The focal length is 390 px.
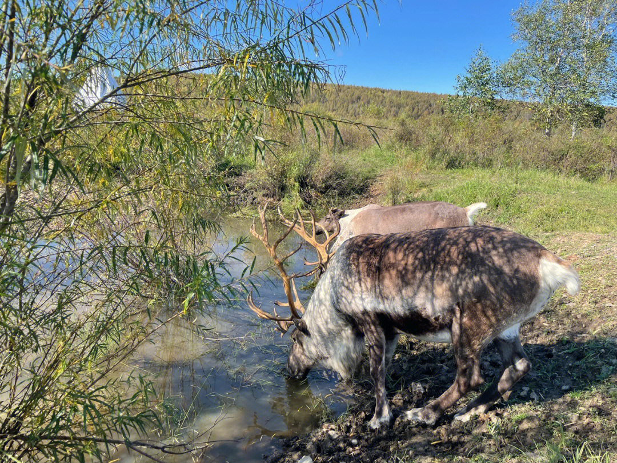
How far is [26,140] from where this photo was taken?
163 cm

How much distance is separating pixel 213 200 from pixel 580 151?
12.9m

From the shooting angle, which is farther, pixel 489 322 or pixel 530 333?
pixel 530 333

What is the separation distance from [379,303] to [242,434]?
5.83ft

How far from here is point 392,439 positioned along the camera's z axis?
3.19 metres

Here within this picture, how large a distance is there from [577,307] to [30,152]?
203 inches

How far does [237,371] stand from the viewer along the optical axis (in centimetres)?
451

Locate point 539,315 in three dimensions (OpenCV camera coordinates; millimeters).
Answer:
(2610, 954, 4383)

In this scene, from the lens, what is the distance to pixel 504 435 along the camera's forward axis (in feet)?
9.16

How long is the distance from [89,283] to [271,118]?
1960mm

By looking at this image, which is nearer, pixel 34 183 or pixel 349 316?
pixel 34 183

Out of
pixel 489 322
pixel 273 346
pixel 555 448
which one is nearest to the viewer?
pixel 555 448

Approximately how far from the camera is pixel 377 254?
355 centimetres

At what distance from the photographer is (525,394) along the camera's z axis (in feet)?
10.7

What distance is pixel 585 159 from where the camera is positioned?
40.0ft

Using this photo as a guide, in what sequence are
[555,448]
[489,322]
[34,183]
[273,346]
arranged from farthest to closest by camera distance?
[273,346] → [489,322] → [555,448] → [34,183]

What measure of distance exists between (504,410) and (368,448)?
1.13 m

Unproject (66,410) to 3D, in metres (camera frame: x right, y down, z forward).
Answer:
(-1.55, 1.15, 2.48)

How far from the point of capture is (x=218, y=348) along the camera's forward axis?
4.98m

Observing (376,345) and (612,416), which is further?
(376,345)

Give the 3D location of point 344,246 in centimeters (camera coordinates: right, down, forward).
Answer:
(36, 15, 387)

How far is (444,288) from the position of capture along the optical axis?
3.00 metres

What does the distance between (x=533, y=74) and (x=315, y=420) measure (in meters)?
17.5
